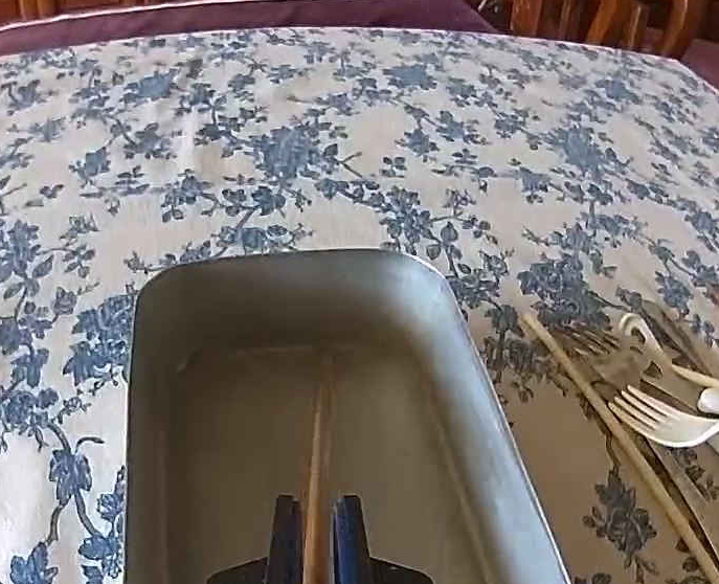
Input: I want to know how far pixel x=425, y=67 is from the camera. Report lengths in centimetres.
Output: 59.6 cm
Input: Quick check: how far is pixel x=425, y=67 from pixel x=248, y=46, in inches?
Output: 6.9 in
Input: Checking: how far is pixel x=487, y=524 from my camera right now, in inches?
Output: 8.7 in
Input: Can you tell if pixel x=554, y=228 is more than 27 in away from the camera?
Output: Nope
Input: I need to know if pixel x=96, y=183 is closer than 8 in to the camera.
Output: Nope
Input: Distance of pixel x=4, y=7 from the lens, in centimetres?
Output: 108.6 cm
